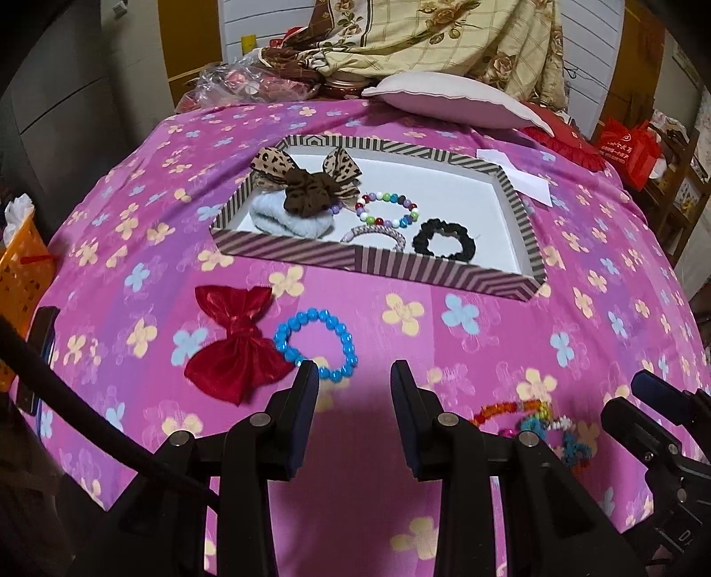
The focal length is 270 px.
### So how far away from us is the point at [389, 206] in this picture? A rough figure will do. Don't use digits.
Thirty-one centimetres.

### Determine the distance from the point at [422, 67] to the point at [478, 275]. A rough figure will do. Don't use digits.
Eighty centimetres.

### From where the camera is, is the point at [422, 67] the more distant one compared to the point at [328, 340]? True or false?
True.

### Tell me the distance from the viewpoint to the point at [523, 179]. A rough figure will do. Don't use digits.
Thirty-five centimetres.

